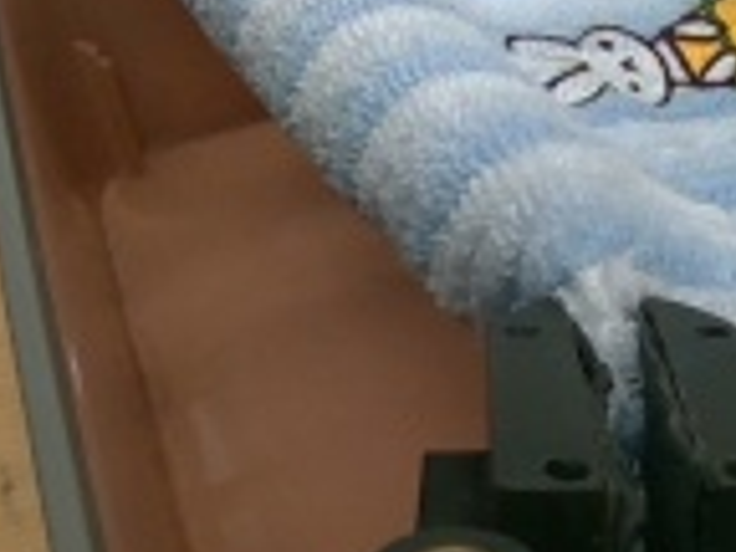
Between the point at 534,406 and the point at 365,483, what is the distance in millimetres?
151

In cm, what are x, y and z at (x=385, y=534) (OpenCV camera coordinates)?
(0.4, 5.3, 22.6)

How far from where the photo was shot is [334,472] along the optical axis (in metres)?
0.237

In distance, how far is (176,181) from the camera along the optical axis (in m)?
0.304

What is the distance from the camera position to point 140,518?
0.187 meters

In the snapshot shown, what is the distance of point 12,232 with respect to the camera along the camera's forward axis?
16.8 cm

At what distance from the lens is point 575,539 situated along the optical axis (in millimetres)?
77

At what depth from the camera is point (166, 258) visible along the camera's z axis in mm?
284

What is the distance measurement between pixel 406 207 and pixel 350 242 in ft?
0.497

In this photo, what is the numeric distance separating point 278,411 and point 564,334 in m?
0.154

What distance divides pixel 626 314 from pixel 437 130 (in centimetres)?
3.3

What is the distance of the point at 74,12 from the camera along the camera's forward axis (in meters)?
0.277

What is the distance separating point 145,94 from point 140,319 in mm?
66

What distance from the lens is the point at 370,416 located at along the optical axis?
0.247 m

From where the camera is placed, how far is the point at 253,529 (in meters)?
0.229

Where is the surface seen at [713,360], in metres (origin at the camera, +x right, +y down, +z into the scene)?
(0.030, 0.007, 0.093)

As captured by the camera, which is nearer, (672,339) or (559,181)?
(672,339)

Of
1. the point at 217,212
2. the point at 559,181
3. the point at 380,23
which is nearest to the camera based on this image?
the point at 559,181

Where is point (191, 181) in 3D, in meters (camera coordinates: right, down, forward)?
(-0.046, -0.025, 0.304)

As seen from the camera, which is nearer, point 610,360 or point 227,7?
point 610,360

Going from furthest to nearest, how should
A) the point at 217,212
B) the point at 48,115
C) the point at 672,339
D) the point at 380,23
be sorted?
the point at 217,212
the point at 48,115
the point at 380,23
the point at 672,339

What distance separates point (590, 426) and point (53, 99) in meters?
0.209
